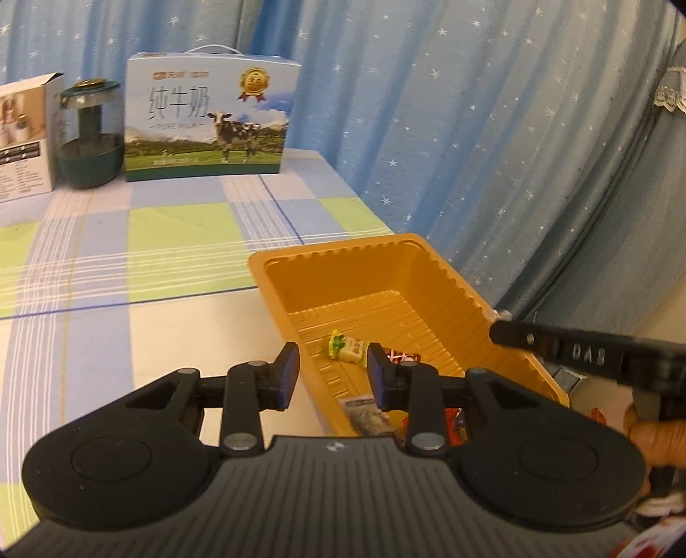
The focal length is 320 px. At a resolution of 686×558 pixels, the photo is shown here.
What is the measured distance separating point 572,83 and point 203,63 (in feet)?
3.20

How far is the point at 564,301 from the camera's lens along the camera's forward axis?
970 millimetres

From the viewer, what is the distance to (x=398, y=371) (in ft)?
0.34

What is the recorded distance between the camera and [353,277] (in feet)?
1.14

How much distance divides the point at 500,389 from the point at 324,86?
72.4cm

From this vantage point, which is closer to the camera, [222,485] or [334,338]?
[222,485]

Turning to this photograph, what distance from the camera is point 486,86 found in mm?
692

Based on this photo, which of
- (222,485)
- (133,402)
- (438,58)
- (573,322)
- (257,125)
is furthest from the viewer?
(573,322)

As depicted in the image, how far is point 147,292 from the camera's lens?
0.29 meters

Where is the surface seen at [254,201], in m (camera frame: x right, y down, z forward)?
(-0.121, -0.104, 0.464)

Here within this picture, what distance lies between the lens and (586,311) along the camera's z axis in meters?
0.84

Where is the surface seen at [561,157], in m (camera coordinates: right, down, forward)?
(0.701, -0.353, 0.768)

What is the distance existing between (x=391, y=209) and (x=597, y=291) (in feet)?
2.49

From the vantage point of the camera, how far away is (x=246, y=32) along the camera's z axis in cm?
48.8

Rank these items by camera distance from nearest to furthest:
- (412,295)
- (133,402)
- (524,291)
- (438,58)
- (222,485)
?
(222,485), (133,402), (412,295), (438,58), (524,291)

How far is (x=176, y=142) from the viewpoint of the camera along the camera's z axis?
1.404 feet

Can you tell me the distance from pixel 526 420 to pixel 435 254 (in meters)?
0.32

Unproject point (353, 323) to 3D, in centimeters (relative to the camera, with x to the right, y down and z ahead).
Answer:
(1.8, 5.4, 33.4)

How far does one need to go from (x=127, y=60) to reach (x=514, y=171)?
111.5cm

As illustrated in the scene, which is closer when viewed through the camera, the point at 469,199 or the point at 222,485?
the point at 222,485

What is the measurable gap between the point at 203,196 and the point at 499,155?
846 millimetres

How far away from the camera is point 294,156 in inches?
25.33

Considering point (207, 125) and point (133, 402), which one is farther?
point (207, 125)
